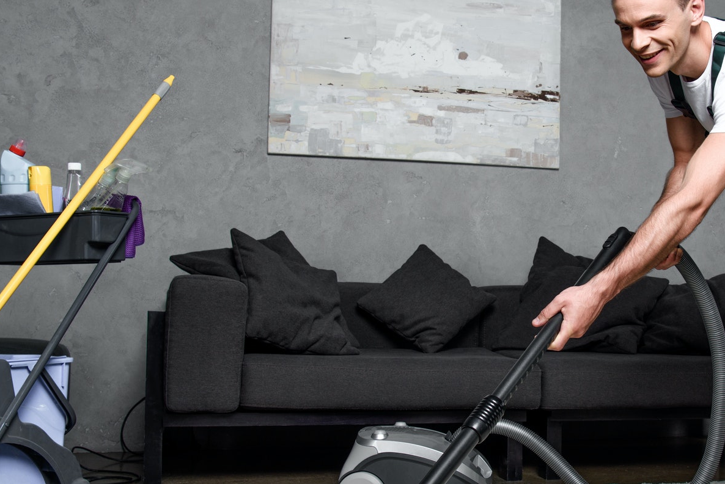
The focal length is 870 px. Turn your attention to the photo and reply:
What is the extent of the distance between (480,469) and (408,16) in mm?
2219

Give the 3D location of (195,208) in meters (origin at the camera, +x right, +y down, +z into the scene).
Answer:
(-0.64, -0.12, 3.46)

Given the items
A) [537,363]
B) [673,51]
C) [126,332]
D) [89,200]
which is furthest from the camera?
[126,332]

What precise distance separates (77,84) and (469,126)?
1.53 m

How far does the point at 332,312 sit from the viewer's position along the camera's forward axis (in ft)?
9.32

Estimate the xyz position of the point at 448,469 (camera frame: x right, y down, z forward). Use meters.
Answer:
(0.12, 0.33, 1.22)

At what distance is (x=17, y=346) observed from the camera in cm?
249

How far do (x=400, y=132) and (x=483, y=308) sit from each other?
0.83 meters

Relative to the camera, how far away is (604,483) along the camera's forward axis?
2527mm

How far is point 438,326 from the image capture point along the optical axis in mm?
3031

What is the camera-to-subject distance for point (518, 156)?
3.68 meters

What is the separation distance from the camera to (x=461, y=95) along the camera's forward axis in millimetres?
3653

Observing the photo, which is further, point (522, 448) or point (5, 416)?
point (522, 448)

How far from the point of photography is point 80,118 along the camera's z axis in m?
3.44

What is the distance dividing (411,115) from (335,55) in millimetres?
382

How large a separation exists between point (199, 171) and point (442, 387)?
1.43 metres

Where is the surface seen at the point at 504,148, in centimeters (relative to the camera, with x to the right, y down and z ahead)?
(60, -39, 367)

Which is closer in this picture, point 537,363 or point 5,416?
point 5,416

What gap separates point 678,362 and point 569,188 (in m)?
1.20

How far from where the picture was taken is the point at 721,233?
3.86m

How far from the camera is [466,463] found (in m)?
1.92

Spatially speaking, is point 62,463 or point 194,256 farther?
point 194,256

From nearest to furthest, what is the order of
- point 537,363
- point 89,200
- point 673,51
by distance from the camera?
point 673,51
point 89,200
point 537,363
